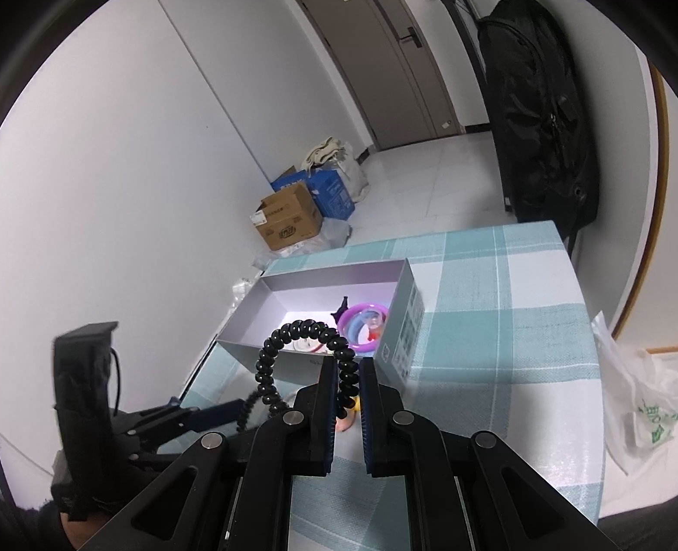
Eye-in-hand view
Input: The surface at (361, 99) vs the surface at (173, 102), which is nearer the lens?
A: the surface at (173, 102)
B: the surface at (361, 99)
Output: A
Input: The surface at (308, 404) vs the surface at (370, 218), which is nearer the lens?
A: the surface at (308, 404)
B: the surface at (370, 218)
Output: A
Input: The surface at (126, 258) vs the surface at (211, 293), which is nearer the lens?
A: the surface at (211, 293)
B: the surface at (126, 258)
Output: B
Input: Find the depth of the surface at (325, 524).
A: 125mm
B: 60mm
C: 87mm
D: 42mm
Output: A
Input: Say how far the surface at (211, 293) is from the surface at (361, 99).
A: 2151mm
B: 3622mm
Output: A
